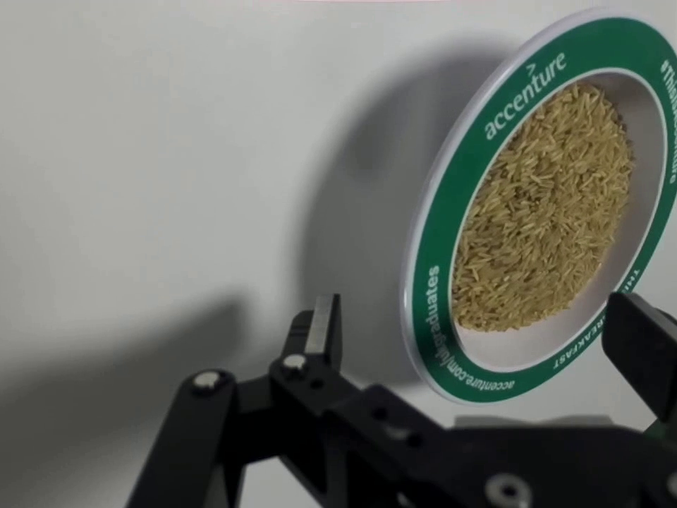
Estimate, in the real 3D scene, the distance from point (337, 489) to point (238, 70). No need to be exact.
0.12 m
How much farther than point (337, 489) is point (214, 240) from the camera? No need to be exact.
0.07 m
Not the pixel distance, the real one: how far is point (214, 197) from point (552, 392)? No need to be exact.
0.29 m
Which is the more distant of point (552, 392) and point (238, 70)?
Point (552, 392)
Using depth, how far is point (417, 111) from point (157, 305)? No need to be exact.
0.12 m
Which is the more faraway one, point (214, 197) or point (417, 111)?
Point (417, 111)
